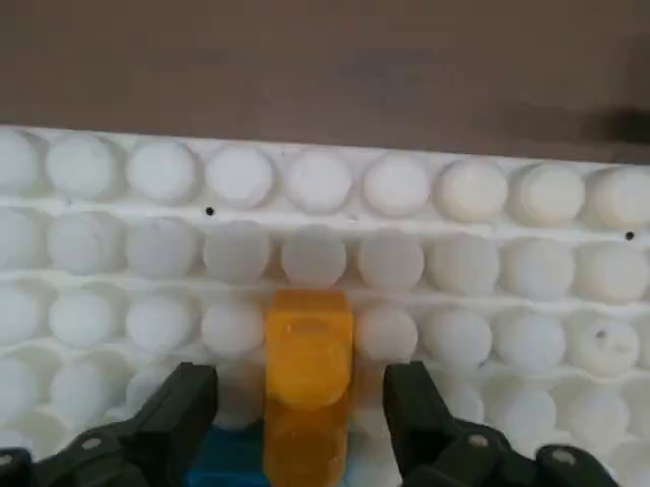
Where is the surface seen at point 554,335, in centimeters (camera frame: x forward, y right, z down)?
(16.4, 9.5, 3.7)

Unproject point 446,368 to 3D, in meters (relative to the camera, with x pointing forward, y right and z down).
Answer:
(0.172, 0.052, 0.053)

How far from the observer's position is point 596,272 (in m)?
0.16

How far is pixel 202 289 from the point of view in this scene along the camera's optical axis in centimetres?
17.3

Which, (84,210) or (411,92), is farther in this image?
(411,92)

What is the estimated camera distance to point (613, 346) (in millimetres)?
162

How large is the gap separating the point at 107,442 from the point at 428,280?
125 millimetres

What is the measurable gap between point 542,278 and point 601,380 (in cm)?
5.7

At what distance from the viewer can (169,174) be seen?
6.06 inches

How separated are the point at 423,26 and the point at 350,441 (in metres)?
0.19

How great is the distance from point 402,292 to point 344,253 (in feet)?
0.10

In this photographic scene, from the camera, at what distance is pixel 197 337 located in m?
0.17

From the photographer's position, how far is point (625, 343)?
6.41 inches

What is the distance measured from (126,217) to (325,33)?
12.4 cm

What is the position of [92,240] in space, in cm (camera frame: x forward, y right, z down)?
(15.7, -9.5, -0.3)

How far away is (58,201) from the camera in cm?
16.9

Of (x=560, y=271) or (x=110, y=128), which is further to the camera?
(x=110, y=128)

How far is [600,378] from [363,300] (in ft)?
0.36

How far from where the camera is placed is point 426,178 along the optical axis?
0.16m

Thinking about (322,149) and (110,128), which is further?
(110,128)

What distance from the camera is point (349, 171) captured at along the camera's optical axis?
0.511ft
